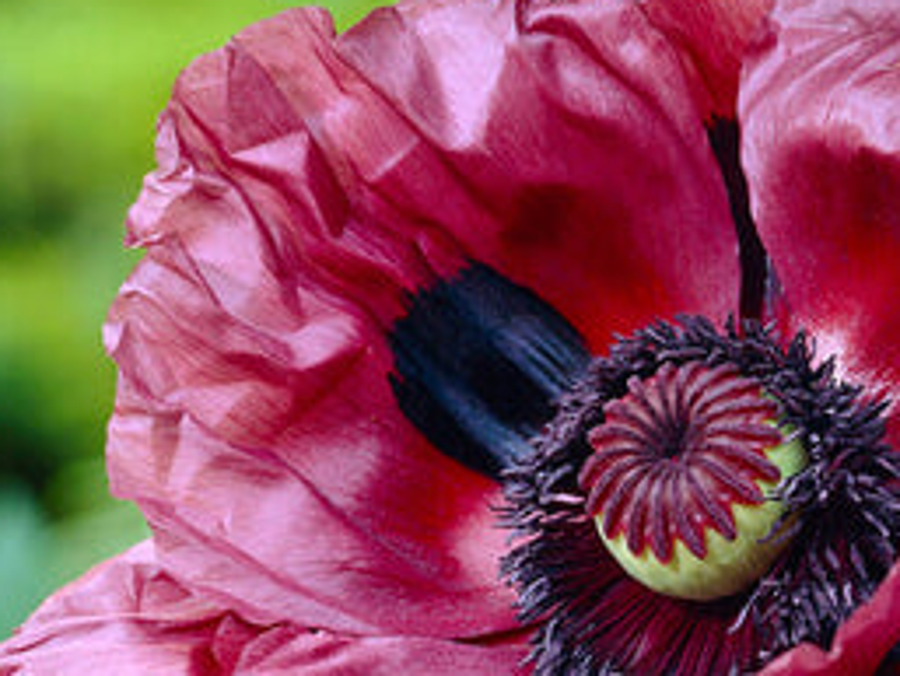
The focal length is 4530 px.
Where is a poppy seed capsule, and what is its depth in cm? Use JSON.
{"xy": [691, 481], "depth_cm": 46.7}
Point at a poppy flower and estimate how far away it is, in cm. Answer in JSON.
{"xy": [663, 453], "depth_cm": 47.0}
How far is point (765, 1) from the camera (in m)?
0.470
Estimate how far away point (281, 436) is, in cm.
47.6
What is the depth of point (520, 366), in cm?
50.2
